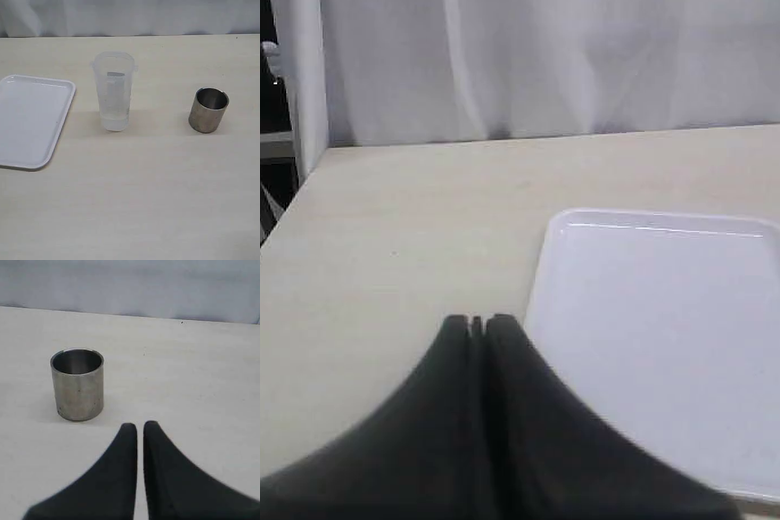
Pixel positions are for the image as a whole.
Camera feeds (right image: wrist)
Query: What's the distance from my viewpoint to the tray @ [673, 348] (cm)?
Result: 37.9 cm
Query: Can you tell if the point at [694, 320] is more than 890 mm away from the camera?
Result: no
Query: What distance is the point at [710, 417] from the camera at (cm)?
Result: 33.4 cm
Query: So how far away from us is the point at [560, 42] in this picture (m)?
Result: 0.610 m
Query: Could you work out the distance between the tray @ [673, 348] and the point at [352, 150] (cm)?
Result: 47.4 cm
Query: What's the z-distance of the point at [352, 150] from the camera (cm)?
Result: 68.2 cm
